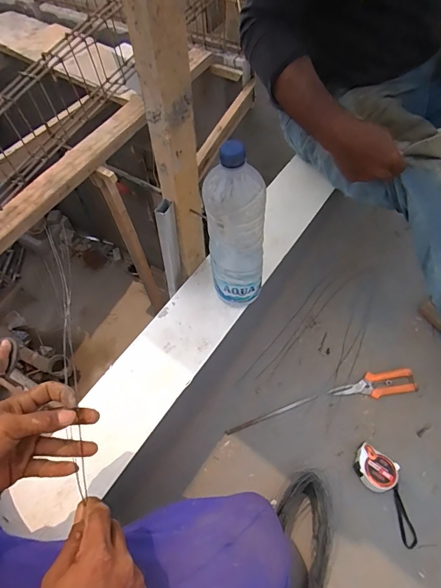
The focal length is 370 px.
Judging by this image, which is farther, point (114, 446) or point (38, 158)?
point (38, 158)

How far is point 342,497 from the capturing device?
2.287ft

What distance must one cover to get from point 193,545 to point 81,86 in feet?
8.503

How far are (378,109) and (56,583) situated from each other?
81.4cm

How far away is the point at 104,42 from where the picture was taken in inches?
87.80

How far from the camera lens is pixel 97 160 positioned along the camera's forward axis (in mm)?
1848

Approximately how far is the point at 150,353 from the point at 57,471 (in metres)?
0.273

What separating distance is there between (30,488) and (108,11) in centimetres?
198.7

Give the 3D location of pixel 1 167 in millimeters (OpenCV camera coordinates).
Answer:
(-1199, -694, 2029)

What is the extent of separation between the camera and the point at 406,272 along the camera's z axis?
3.013 ft

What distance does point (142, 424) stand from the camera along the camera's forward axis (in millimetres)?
580

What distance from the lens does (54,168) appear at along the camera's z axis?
176.5cm

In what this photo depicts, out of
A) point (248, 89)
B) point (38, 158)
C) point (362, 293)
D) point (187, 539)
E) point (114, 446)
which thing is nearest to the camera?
point (187, 539)

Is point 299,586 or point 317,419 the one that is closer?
point 299,586

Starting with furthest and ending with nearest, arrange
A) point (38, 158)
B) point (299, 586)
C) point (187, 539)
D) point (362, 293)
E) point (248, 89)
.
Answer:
point (248, 89), point (38, 158), point (362, 293), point (299, 586), point (187, 539)

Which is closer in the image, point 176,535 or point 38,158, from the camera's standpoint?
point 176,535

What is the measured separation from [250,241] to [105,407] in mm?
347

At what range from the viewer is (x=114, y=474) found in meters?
0.541

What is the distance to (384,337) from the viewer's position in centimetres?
85.3

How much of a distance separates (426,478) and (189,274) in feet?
1.970

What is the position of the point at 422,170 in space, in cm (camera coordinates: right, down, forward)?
(33.6, -20.6, 61.8)

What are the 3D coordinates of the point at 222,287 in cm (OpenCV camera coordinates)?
(0.3, -1.1, 64.6)

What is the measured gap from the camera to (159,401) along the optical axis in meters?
0.599
